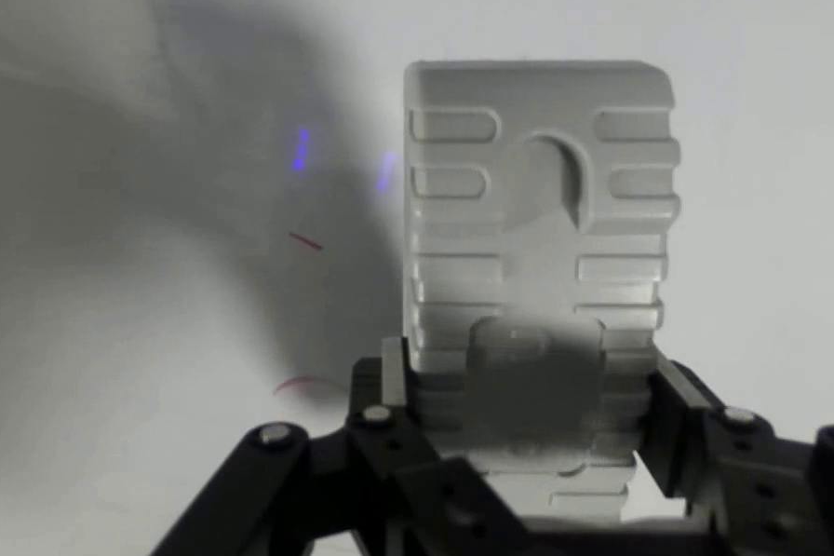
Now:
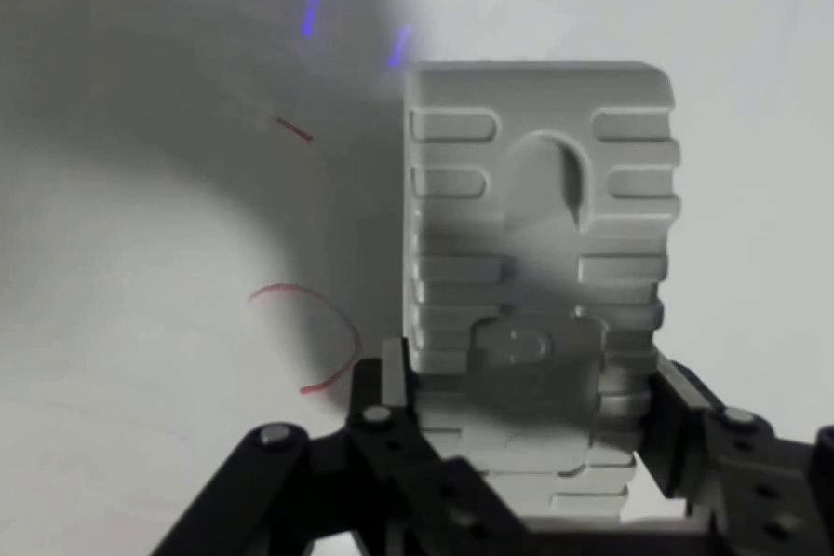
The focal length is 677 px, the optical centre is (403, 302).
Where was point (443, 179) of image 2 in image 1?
moved
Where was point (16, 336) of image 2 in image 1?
[70, 447]
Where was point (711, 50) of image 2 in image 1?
hidden
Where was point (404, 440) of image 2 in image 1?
on the gripper
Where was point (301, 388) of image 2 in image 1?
hidden
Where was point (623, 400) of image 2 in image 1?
moved
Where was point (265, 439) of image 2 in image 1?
on the gripper
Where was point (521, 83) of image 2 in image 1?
moved
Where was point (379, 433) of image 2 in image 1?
on the gripper
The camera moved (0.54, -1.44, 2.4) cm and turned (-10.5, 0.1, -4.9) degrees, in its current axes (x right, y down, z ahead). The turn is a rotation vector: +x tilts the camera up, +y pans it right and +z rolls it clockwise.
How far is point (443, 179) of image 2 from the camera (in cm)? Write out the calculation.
Match in image 1: it moved, so can't triangulate
Estimated depth ≈ 13.0 cm
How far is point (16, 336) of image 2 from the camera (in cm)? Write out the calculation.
Match in image 1: (70, 447)
Lens distortion: small
Corrected for the turn = (70, 447) rotated by (10.5, -0.1, 4.9) degrees = (69, 293)
Disparity in x = 69 - 16 = 53 px
Pixels from centre = 69 - 403 = -334 px
Depth = (focal length · move right - pixels from centre · move ahead) / disparity = (677 · 0.54 - (-334) · 2.4) / 53 = (365.58 - (-801.6)) / 53 = 1167.18 / 53 = 22.0 cm
